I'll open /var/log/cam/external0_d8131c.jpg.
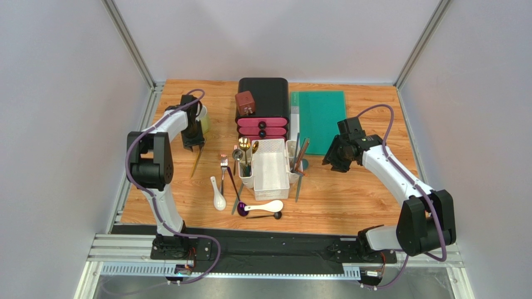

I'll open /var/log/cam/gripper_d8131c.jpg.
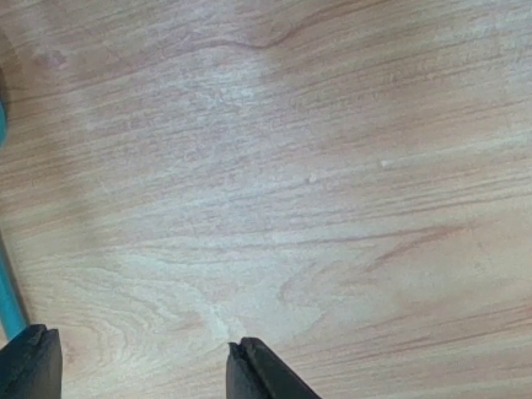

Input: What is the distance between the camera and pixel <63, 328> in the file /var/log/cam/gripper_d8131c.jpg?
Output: Around 25.9 cm
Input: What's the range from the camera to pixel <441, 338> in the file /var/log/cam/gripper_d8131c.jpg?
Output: Around 23.4 cm
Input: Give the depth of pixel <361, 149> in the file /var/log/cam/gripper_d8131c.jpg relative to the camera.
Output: Around 21.3 cm
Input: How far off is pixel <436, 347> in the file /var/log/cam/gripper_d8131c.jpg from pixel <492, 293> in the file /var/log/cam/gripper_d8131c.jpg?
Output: Around 2.4 cm
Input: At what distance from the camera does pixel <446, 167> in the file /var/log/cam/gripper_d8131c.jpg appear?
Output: Around 21.2 cm
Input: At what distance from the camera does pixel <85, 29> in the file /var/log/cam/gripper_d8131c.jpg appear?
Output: Around 21.2 cm
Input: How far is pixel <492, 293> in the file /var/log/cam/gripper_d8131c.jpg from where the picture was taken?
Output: Around 22.5 cm
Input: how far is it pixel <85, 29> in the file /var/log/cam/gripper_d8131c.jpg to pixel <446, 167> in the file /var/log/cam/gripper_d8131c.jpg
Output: Around 10.1 cm
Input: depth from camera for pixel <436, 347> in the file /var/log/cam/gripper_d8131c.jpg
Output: Around 23.6 cm
